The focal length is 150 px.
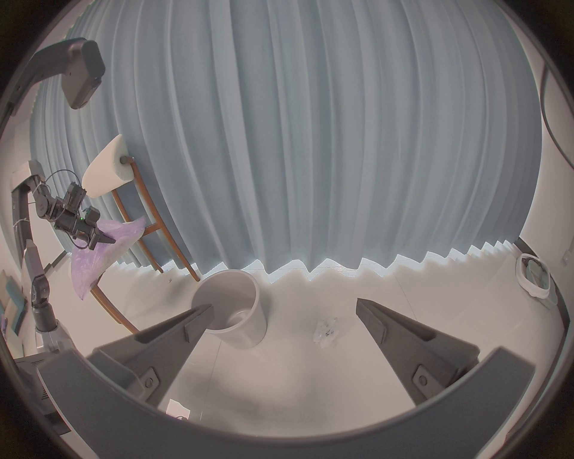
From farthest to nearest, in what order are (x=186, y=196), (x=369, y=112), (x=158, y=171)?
(x=186, y=196), (x=158, y=171), (x=369, y=112)

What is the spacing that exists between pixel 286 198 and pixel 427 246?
733 millimetres

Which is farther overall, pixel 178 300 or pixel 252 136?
pixel 178 300

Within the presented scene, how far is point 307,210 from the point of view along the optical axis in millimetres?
579

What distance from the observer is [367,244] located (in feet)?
2.21

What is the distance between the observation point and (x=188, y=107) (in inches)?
15.15

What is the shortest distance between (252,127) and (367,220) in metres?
0.52

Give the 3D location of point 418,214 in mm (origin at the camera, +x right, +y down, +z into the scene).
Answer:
(610, -73, 575)

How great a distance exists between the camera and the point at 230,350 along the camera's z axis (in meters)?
0.49

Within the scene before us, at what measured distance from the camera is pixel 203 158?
49.6cm

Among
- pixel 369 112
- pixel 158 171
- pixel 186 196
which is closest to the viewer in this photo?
pixel 369 112

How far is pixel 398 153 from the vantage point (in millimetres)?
436

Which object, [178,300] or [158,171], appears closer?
[158,171]

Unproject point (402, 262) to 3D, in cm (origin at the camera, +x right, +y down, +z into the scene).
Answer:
(65.8, 18.2, 73.6)

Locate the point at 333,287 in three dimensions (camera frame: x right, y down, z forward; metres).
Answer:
(0.224, 0.271, 0.691)

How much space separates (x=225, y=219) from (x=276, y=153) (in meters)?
0.35

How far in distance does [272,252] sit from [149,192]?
633 millimetres

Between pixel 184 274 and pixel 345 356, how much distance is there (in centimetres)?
98.4

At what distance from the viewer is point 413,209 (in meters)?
0.56

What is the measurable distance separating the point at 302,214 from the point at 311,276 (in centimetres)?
33.4

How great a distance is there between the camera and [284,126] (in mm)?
463

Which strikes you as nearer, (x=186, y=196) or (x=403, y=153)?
(x=403, y=153)

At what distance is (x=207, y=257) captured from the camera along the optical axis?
807 millimetres
